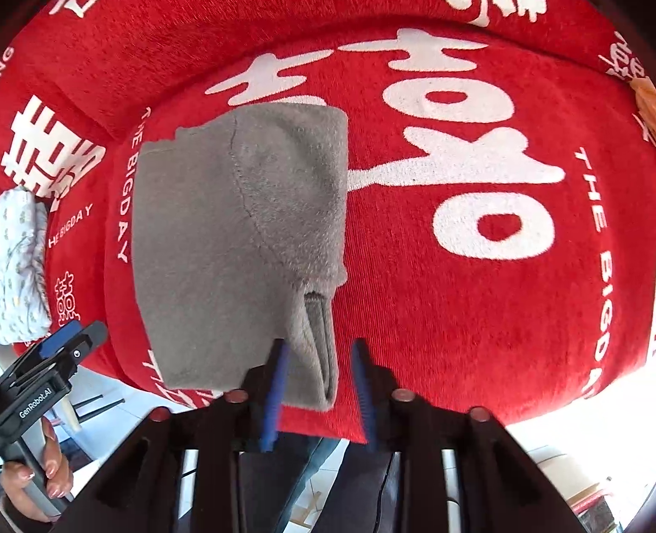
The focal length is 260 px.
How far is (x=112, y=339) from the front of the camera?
13.85 inches

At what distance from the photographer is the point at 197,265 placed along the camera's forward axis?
0.201 m

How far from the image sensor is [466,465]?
0.052 metres

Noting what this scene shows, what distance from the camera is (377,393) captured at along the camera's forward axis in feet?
0.261

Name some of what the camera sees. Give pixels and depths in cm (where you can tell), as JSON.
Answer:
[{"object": "red cover", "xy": [494, 289], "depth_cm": 18.6}, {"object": "white patterned cloth", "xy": [15, 263]}]

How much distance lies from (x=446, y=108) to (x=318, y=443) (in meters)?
0.529

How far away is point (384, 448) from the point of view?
0.207 ft

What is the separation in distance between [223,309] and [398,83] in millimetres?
277

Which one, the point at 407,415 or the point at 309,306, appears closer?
the point at 407,415

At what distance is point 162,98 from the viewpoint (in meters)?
0.306

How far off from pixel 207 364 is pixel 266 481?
22.9cm

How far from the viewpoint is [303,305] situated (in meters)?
0.175

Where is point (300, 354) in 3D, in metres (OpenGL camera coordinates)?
(-0.019, -0.063, -0.179)

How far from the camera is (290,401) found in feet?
0.614

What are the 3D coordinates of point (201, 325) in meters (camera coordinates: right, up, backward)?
(-0.110, -0.050, -0.205)

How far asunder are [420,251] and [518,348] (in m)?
0.130

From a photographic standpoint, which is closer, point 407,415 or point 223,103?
point 407,415

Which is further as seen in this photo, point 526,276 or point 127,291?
point 127,291
